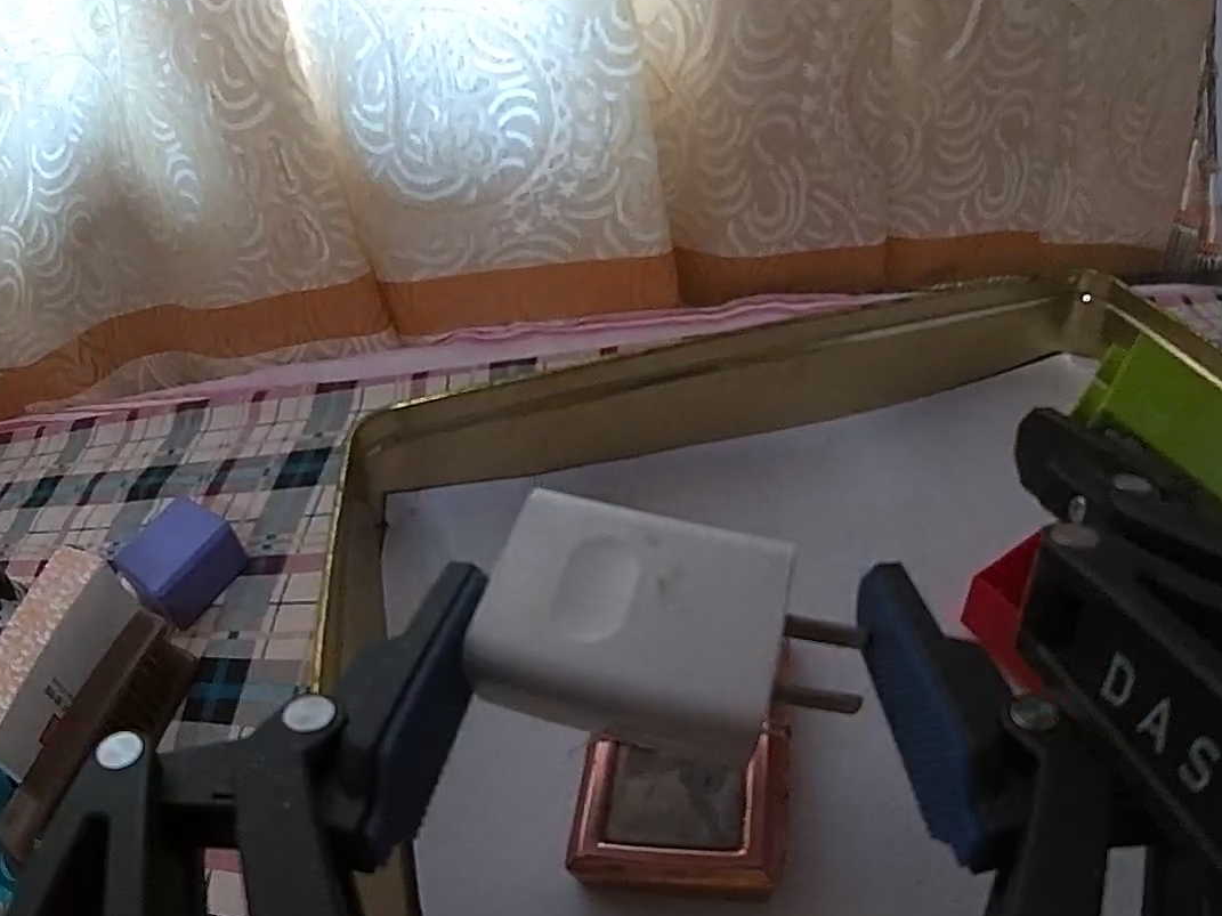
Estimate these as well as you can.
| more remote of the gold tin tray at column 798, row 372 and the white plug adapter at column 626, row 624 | The gold tin tray |
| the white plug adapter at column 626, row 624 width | 0.05 meters |
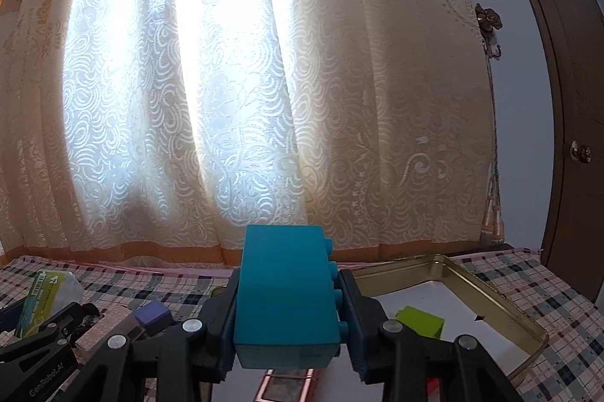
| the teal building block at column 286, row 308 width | 0.04 meters |
